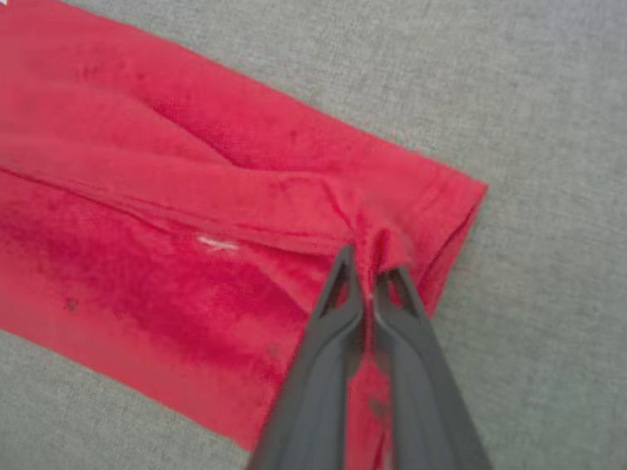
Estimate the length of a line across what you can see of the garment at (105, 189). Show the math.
Real size ~ 14.0 cm
Opposite edges: (37, 343), (171, 43)
Size in the image = sqrt((171 - 37)**2 + (343 - 43)**2) = 329 px
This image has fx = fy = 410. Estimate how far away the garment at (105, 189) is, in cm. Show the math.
Depth = focal length * real size / size in the image = 410 * 14.0 / 329 = 17.4 cm
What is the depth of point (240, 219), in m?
0.154
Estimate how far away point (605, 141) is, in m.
0.156
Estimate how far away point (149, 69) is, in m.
0.175
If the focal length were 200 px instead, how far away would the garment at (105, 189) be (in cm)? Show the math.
Depth = focal length * real size / size in the image = 200 * 14.0 / 329 = 8.5 cm
